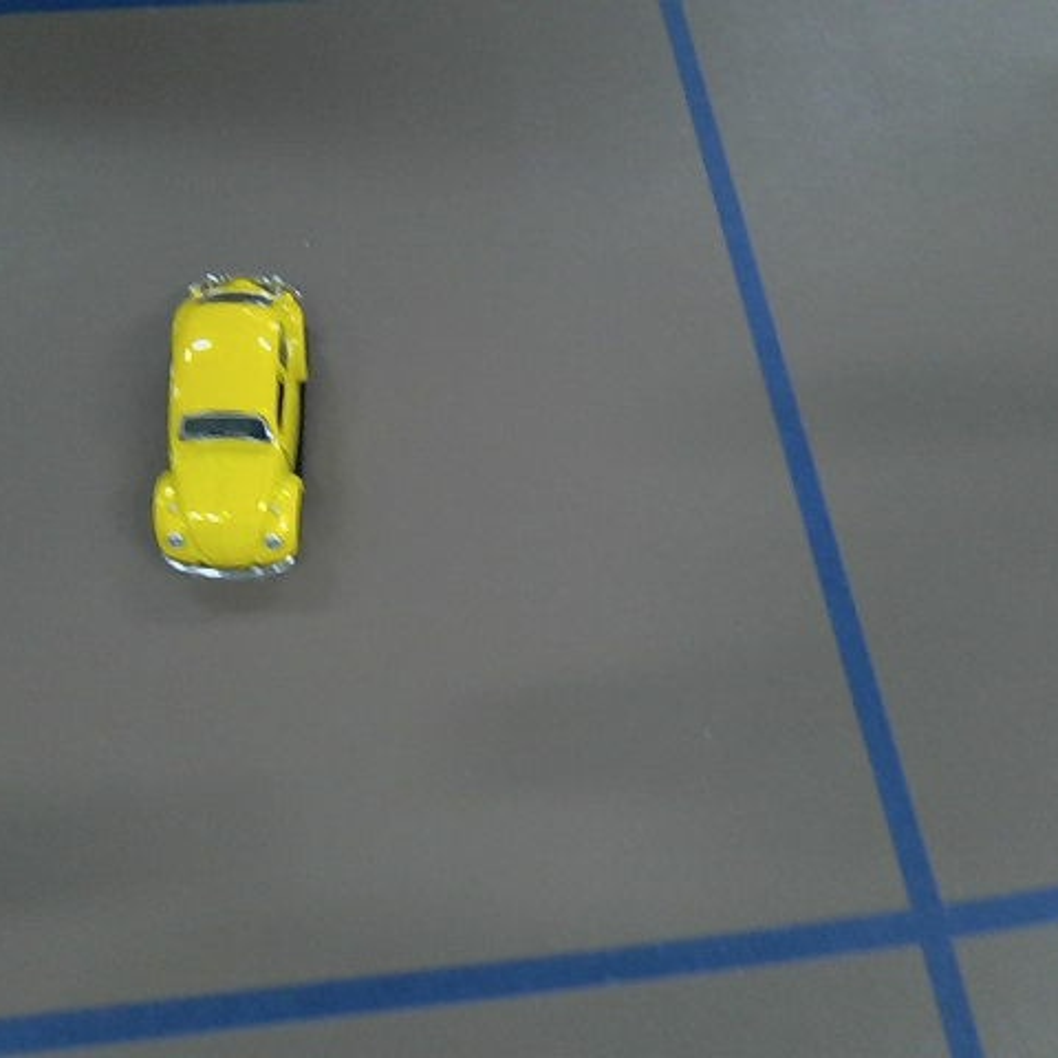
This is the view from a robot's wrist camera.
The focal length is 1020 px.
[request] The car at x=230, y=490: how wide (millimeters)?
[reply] About 44 mm
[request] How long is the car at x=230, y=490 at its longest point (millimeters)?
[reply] About 108 mm
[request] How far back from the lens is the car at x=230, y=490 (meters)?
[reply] About 0.333 m
